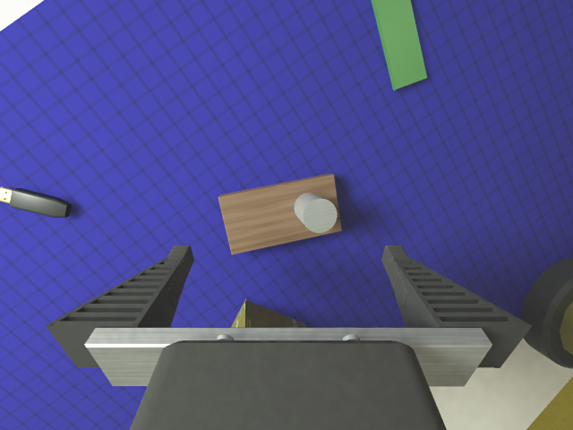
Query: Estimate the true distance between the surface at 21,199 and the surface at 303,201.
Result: 156 millimeters
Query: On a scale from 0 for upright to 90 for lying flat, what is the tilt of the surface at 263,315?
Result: 0 degrees
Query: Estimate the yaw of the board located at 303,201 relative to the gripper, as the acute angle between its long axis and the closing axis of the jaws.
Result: 10 degrees
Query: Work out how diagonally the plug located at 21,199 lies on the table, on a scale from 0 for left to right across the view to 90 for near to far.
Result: 17 degrees
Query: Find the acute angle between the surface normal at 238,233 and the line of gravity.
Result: 0 degrees
